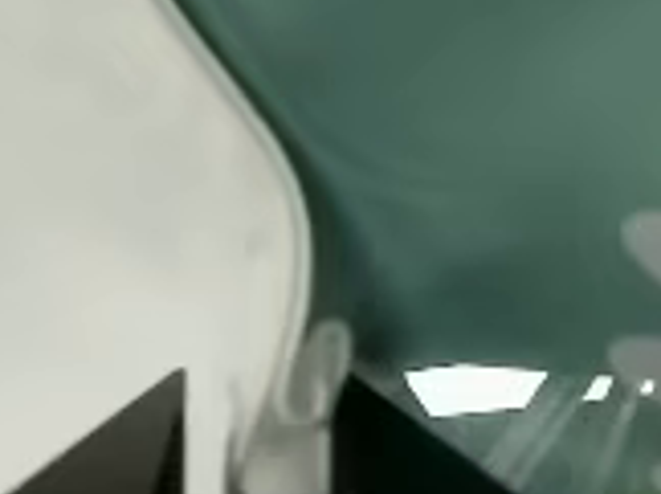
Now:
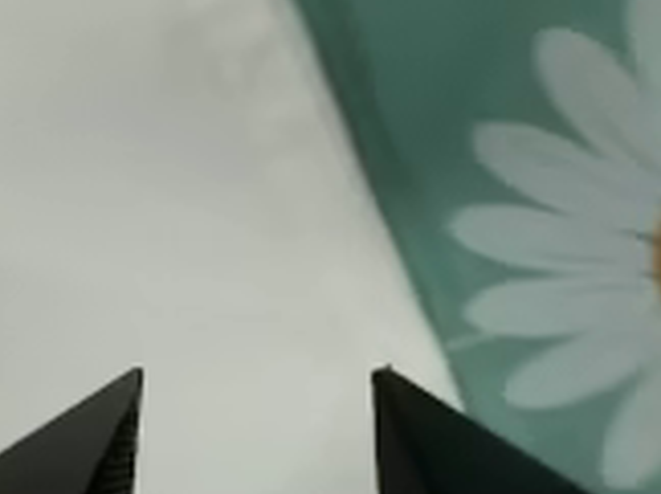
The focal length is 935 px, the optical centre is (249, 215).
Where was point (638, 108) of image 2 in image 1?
out of view
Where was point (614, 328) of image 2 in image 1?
out of view
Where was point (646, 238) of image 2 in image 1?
out of view
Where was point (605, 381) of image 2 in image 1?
out of view
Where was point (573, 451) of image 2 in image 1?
out of view
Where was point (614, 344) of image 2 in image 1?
out of view
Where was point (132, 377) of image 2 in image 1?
on the gripper
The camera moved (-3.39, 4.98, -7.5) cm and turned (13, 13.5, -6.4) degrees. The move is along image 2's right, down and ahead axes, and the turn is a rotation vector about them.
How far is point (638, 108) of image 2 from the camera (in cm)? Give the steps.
Same point in image 1: out of view, so can't triangulate
Depth ~ 17.4 cm
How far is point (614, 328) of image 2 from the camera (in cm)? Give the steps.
Same point in image 1: out of view, so can't triangulate
Depth ~ 19.0 cm
